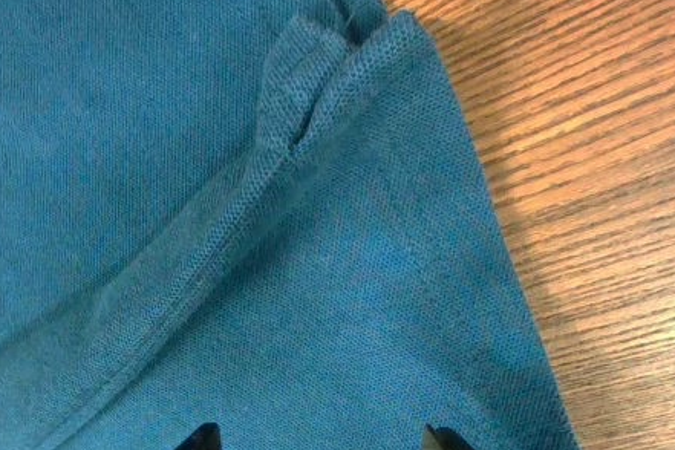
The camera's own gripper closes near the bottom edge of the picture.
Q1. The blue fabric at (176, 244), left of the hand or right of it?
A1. left

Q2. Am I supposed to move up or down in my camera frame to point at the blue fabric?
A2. up

